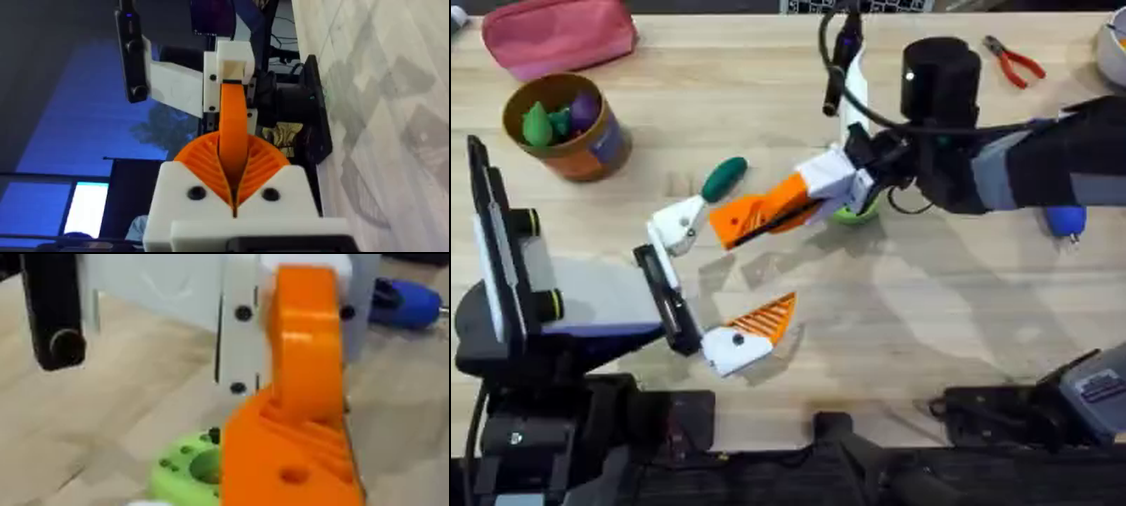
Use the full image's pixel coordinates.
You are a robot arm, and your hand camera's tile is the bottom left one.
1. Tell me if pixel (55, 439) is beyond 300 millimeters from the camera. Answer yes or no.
yes
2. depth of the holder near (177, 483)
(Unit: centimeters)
40.3 centimeters
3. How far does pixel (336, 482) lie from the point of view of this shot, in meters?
0.165 meters
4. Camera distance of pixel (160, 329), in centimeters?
64.2 centimeters
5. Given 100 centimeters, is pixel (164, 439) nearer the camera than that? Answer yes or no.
yes
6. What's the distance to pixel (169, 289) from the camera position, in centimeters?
31.5 centimeters
